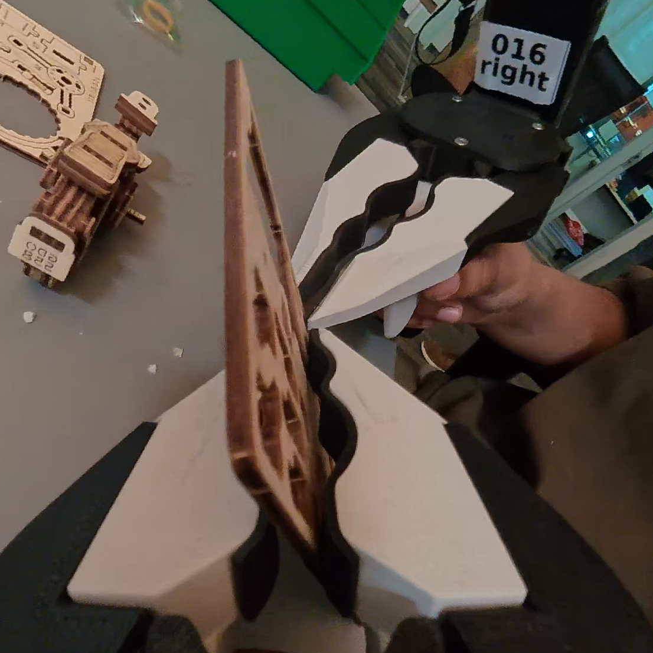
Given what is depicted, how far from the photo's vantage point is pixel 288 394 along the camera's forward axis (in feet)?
0.28

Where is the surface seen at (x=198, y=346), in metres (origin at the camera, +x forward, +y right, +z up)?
(0.199, -0.055, -0.010)

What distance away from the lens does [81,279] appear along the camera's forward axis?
0.579 feet

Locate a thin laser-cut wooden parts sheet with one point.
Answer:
(257,301)

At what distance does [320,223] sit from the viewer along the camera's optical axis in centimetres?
17.7

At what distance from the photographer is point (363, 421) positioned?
94mm

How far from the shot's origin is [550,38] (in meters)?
0.21

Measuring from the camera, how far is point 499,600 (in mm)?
62

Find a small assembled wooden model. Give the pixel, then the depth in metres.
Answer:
(85,203), 0.147 metres

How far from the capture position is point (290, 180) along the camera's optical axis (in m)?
0.34

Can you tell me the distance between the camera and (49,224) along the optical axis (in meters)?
0.13

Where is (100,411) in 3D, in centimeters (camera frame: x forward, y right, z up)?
(15.3, -7.6, -2.9)
